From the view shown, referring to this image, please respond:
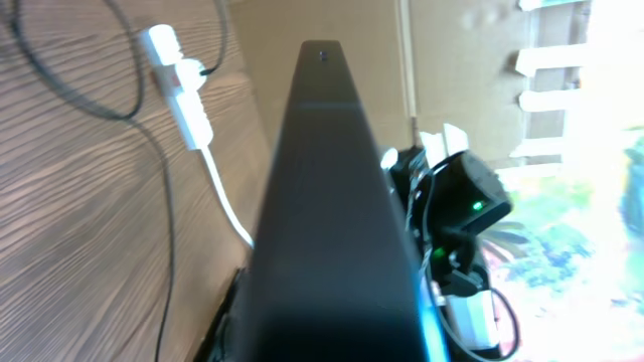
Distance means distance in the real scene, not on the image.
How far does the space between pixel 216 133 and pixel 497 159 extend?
0.763 metres

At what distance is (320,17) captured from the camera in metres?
0.832

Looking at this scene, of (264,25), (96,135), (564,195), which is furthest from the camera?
(564,195)

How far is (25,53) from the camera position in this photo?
0.336 m

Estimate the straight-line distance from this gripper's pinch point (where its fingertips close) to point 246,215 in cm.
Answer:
72.9

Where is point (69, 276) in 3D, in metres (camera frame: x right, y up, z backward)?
(-0.273, -0.102, -0.349)

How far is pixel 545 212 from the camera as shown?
999 mm

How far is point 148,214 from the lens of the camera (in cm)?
47.5

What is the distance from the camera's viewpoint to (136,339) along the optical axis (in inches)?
16.69

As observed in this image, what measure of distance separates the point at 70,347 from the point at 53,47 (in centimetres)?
32.9

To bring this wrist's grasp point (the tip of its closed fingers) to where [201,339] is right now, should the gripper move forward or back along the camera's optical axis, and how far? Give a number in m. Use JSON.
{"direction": "back", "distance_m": 0.031}

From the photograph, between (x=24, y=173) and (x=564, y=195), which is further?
(x=564, y=195)

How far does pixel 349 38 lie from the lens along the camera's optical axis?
0.844 metres

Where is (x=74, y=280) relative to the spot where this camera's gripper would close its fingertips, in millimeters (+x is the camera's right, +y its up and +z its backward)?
(-270, -74, -259)

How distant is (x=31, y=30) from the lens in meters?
0.345

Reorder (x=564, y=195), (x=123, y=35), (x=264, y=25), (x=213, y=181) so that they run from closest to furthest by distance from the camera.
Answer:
(x=123, y=35)
(x=213, y=181)
(x=264, y=25)
(x=564, y=195)

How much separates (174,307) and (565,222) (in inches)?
43.57

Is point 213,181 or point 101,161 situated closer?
point 101,161

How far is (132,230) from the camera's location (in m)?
0.442

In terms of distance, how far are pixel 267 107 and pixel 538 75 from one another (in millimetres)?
728

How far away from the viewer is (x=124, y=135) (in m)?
0.450

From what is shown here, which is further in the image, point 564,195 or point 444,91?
point 564,195

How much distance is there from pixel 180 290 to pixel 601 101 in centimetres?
106.4

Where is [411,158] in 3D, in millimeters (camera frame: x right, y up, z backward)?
(71, 19, -264)

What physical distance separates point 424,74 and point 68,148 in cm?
77.6

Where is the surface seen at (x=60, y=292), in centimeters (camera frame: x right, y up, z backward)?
(-27.4, -11.6, -33.8)

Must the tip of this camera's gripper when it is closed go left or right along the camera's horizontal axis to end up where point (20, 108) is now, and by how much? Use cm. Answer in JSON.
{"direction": "left", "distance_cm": 30.1}
